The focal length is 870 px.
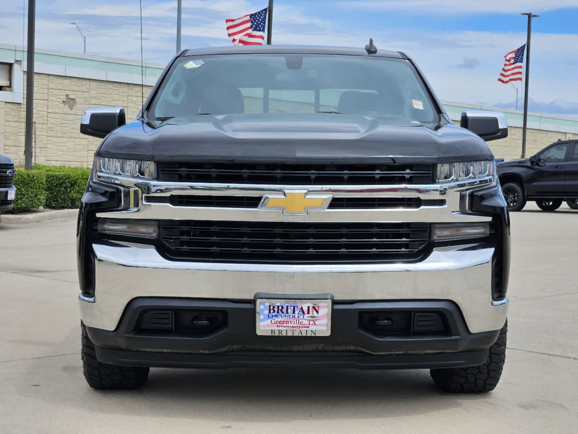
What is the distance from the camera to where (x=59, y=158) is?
106ft

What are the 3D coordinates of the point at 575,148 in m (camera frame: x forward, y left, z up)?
(21.23, -7.01, 1.67)

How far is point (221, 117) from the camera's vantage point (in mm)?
4648

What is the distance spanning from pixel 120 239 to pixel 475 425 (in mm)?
1833

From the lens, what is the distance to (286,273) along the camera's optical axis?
376 centimetres

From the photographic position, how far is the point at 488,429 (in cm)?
394

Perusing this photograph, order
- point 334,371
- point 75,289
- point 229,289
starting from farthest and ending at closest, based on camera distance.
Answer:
point 75,289 > point 334,371 > point 229,289

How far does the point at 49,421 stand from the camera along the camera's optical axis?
398 cm

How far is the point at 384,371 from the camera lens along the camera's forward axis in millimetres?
5023

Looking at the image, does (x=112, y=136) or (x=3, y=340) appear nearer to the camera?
(x=112, y=136)

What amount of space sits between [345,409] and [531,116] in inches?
2183

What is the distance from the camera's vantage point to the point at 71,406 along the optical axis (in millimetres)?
4211

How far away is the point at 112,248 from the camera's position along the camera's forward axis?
153 inches

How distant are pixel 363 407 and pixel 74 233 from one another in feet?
33.2

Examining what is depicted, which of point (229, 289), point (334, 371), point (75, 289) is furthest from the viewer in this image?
point (75, 289)

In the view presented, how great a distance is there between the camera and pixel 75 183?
17766 millimetres

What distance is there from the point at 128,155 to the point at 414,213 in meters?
1.32

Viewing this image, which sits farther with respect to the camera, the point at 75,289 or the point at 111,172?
the point at 75,289

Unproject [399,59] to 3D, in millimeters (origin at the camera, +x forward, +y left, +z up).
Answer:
(5633, -719, 1026)

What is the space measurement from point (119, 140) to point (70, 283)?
4.47 metres

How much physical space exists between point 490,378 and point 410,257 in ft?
3.20

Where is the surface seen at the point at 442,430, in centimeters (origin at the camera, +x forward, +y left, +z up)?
(391, -69, -96)

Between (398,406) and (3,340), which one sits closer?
(398,406)
